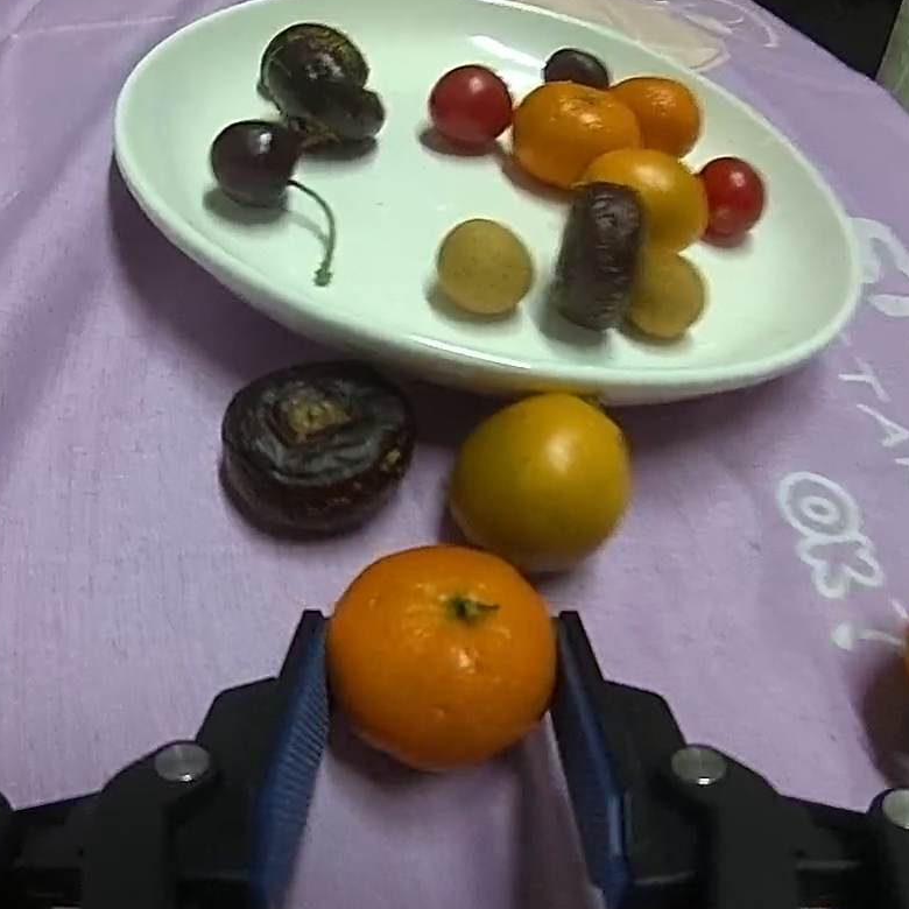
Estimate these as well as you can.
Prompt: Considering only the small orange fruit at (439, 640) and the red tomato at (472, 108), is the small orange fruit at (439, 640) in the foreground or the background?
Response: the foreground

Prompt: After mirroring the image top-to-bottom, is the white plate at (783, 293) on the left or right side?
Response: right

